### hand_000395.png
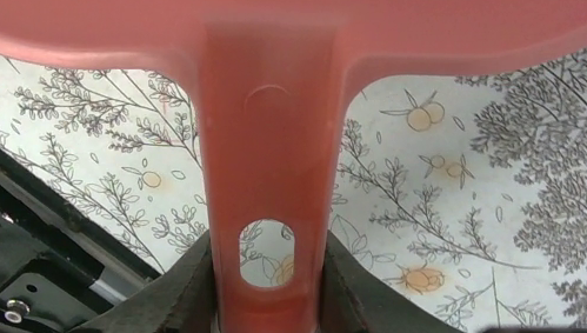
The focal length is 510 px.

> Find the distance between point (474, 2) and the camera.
8.5 centimeters
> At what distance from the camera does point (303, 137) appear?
9.0 centimeters
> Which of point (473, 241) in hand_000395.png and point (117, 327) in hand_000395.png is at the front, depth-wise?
Point (117, 327) in hand_000395.png
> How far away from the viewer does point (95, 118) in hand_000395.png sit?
22.1 centimeters
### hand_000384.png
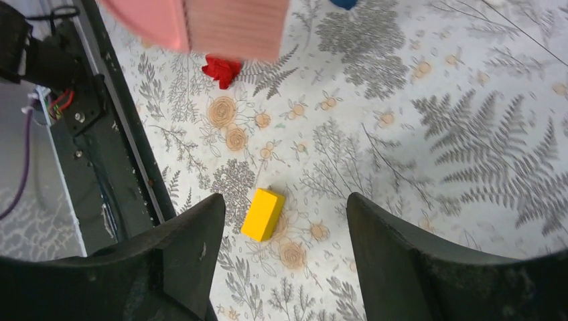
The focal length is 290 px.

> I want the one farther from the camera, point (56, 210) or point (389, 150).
Point (56, 210)
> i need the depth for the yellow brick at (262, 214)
29.4 centimeters
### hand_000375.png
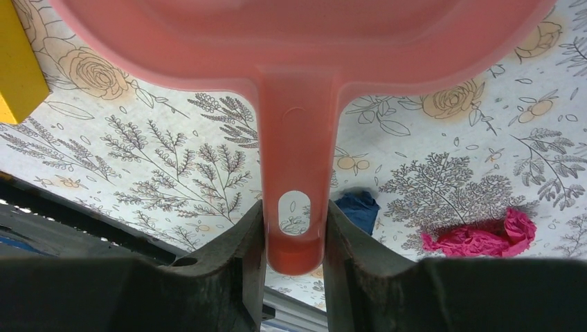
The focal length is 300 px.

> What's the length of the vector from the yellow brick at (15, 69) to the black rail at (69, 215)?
14.9 centimeters
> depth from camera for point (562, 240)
26.6 centimeters
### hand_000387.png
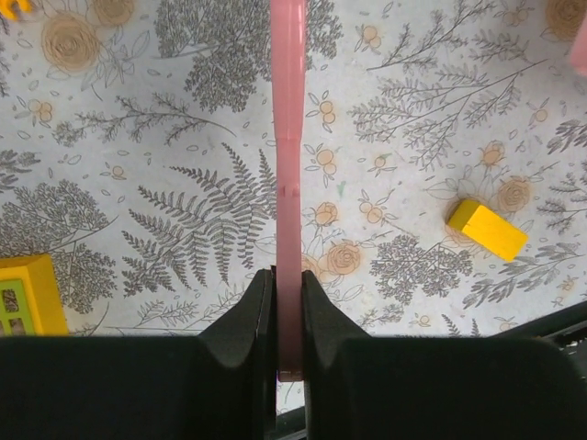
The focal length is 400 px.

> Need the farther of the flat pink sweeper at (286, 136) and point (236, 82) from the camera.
Point (236, 82)
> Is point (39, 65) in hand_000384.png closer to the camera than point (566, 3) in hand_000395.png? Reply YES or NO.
NO
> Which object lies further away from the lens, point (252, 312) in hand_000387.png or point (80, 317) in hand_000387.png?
Point (80, 317) in hand_000387.png
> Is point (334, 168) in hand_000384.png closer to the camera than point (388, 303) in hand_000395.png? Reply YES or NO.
NO
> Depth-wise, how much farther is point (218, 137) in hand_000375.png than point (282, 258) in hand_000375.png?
4.3 centimeters
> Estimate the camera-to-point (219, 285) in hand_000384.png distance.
32.9 centimeters
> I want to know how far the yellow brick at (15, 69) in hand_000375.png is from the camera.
12.2 centimeters
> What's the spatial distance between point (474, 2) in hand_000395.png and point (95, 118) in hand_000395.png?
17.9 centimeters
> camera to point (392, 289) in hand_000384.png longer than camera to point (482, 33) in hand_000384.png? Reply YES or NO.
NO
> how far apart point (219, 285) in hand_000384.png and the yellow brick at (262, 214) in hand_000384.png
10.9 centimeters
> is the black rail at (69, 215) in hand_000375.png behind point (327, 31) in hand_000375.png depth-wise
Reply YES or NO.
YES
